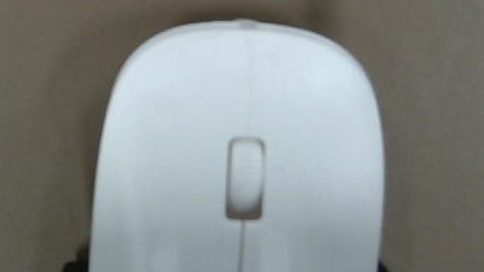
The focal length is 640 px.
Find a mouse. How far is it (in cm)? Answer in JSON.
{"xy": [238, 209], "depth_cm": 12.3}
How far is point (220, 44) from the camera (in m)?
0.12
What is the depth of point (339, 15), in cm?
13.5
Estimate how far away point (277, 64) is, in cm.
12.2
